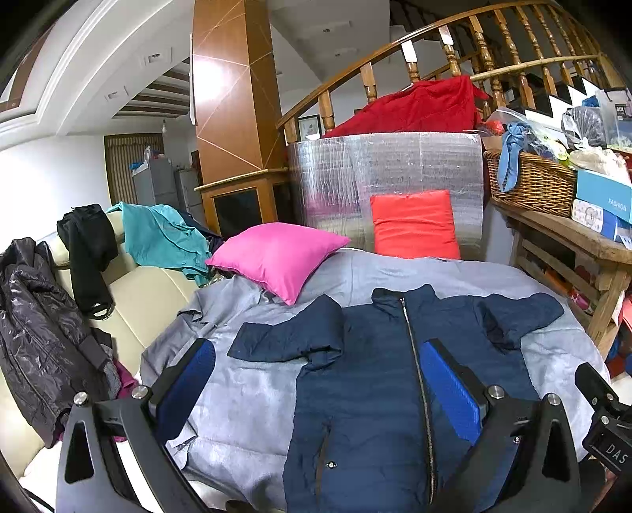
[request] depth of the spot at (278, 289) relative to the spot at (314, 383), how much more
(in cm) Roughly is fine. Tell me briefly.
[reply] Approximately 29cm.
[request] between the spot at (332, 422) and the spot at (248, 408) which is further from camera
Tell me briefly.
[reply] The spot at (248, 408), it's more distant.
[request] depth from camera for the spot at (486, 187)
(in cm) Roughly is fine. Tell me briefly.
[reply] The spot at (486, 187) sits about 94cm away.
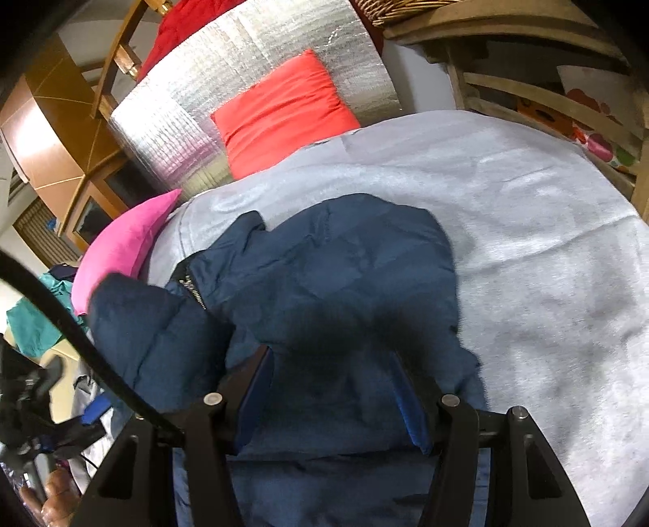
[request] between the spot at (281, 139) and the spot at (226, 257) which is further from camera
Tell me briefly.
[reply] The spot at (281, 139), it's more distant.
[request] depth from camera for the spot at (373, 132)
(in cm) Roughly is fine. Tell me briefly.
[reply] The spot at (373, 132) sits about 46cm away.
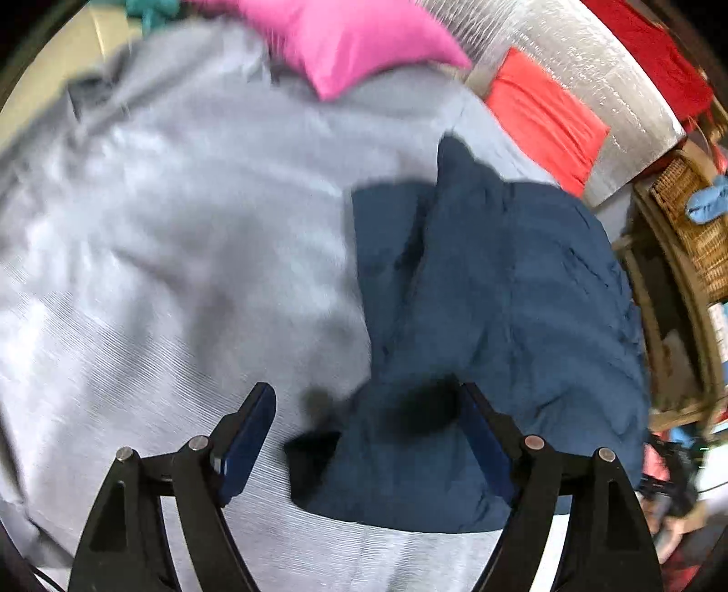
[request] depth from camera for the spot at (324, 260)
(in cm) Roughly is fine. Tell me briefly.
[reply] The spot at (324, 260) sits about 18cm away.
